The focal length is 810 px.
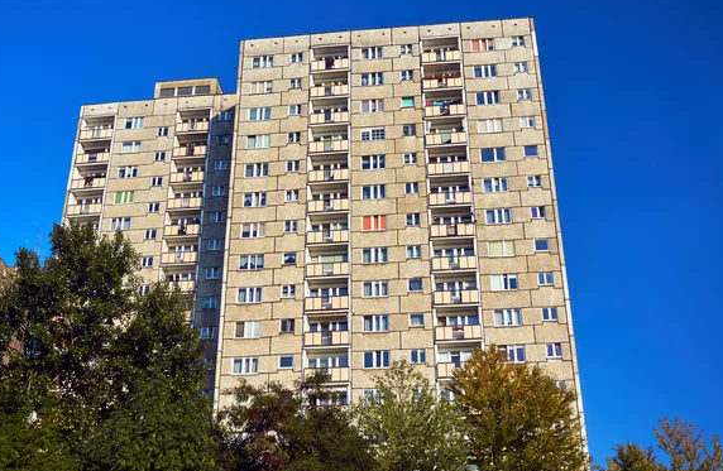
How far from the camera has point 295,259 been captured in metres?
73.8

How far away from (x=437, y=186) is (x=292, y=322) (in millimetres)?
19227

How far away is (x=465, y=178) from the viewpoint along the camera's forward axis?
76491mm

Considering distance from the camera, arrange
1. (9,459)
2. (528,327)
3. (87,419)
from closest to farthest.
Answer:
(9,459), (87,419), (528,327)

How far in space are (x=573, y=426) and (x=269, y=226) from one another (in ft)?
110

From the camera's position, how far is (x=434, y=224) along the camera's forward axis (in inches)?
2926

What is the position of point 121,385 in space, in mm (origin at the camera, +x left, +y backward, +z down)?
(13799, -46832, 8665)

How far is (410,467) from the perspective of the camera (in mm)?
48382

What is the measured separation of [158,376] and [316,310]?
26639 millimetres

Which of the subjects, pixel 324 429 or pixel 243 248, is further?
pixel 243 248

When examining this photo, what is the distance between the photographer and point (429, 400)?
5149cm

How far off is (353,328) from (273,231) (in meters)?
12.6

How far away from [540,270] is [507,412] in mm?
23298

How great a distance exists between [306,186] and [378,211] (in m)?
7.59

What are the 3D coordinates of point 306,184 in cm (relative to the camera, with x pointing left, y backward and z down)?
(524, -7747, -482)

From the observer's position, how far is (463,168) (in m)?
76.2

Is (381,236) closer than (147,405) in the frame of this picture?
No

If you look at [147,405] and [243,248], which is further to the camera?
[243,248]

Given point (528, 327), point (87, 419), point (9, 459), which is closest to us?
point (9, 459)

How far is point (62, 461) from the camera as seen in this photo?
1493 inches

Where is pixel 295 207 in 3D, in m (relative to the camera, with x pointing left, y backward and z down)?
(6.25, -76.54, -2.62)

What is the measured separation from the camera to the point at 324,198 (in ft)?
255

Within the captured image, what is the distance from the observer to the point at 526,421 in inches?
1968
